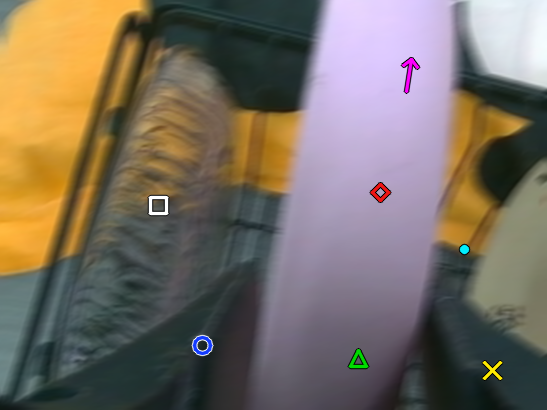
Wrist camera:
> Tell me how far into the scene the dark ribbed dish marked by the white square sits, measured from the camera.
176 millimeters
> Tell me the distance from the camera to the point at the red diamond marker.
103 millimeters
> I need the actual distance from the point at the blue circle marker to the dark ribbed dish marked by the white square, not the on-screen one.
86 millimeters
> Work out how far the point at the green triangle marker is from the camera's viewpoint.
105 millimeters
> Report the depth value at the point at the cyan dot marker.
441 millimeters
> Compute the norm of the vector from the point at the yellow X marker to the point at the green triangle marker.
28 millimeters
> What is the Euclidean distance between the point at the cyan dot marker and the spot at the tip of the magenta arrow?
356 millimeters
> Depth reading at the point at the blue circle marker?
95 millimeters
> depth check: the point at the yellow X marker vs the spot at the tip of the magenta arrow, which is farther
the spot at the tip of the magenta arrow
